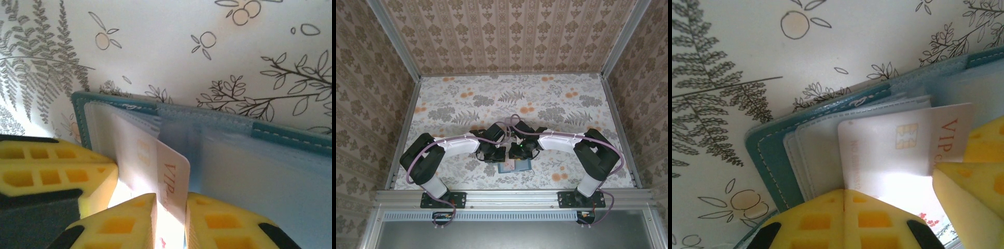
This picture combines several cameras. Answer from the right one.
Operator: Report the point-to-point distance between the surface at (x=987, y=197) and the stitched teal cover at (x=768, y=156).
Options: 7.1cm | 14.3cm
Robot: 7.1cm
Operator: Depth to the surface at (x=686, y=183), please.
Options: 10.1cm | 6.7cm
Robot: 6.7cm
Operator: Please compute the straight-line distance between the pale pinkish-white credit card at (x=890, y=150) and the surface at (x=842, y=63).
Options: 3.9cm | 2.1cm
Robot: 3.9cm
